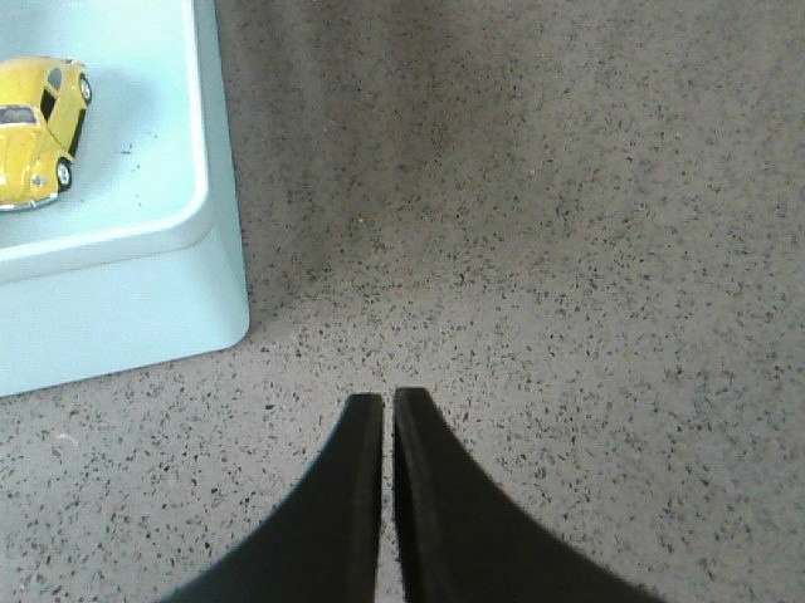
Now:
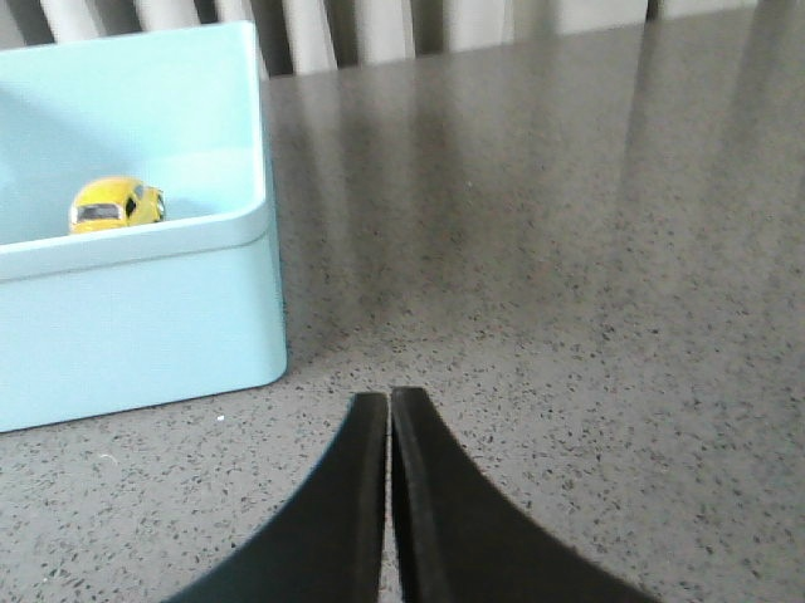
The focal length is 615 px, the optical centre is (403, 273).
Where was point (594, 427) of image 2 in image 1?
[572, 403]
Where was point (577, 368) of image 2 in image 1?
[560, 326]
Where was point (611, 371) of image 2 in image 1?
[595, 330]
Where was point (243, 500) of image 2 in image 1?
[213, 492]
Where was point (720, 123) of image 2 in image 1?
out of view
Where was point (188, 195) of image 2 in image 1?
[117, 62]
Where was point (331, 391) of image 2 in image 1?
[299, 354]
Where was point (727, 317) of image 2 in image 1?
[725, 260]
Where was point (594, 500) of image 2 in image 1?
[565, 491]
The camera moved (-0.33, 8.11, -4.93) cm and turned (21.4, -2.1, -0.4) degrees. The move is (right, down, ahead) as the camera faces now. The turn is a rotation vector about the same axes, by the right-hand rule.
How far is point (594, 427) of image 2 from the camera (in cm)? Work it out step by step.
Match in image 1: (572, 403)
Lens distortion: small
Corrected for the turn = (572, 403) rotated by (-21.4, 2.1, 0.4) degrees = (626, 683)
Shift in y = 683 - 427 = 256 px
Pixels from centre = 683 - 273 = 410 px
Depth = (focal length * move down - pixels from centre * move ahead) / shift = (615 * 8.11 - 410 * (-4.93)) / 256 = (4987.65 - (-2021.3)) / 256 = 7008.95 / 256 = 27.4 cm
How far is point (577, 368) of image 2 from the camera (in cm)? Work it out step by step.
Match in image 1: (560, 326)
Lens distortion: small
Corrected for the turn = (560, 326) rotated by (-21.4, 2.1, 0.4) degrees = (602, 581)
Shift in y = 581 - 368 = 213 px
Pixels from centre = 581 - 273 = 308 px
Depth = (focal length * move down - pixels from centre * move ahead) / shift = (615 * 8.11 - 308 * (-4.93)) / 213 = (4987.65 - (-1518.44)) / 213 = 6506.09 / 213 = 30.5 cm
